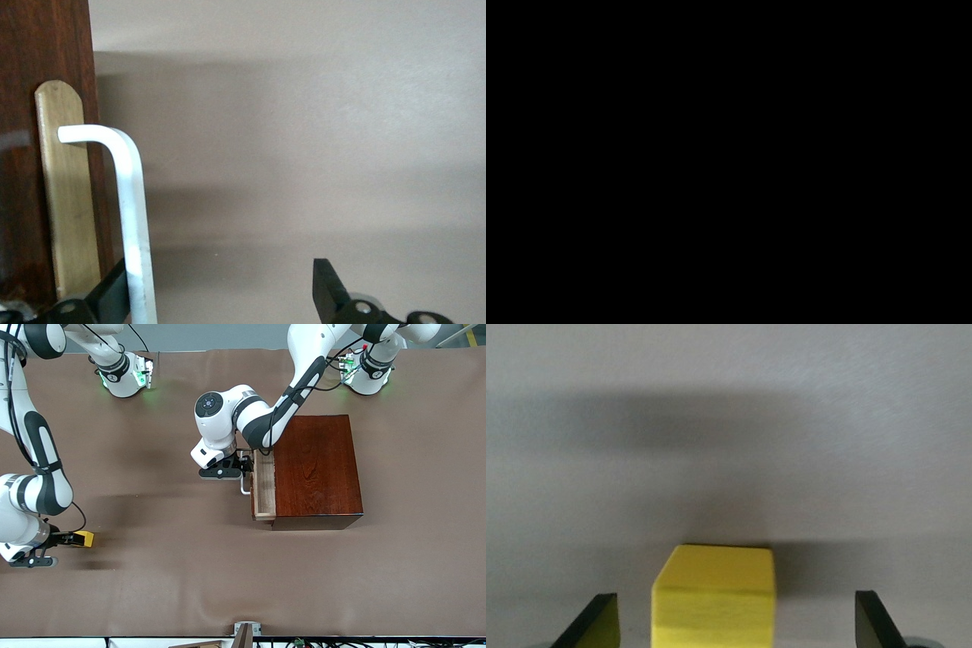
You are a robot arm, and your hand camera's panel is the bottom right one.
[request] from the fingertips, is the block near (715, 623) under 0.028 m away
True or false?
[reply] True.
